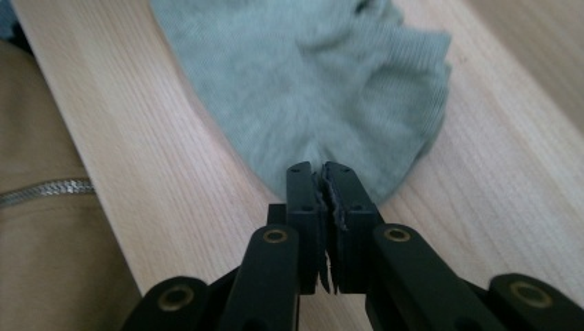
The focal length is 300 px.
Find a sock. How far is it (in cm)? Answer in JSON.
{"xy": [310, 76], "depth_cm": 11.1}
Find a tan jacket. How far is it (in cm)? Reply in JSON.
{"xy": [43, 207], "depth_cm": 15.1}
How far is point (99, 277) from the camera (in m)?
0.150
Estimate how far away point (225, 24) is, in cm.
12.3
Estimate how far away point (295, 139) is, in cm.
10.7
